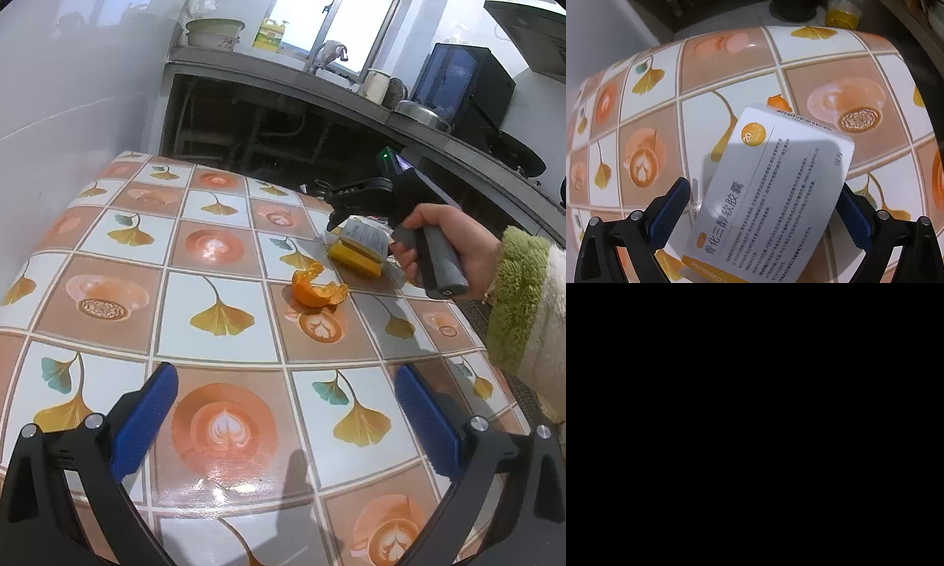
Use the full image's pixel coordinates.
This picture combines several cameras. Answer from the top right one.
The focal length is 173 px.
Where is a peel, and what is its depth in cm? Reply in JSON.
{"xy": [778, 102], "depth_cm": 12.9}
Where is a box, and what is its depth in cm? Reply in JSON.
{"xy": [770, 194], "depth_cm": 8.2}
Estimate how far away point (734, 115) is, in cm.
13.2
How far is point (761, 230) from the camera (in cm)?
7.7
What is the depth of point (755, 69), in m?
0.141
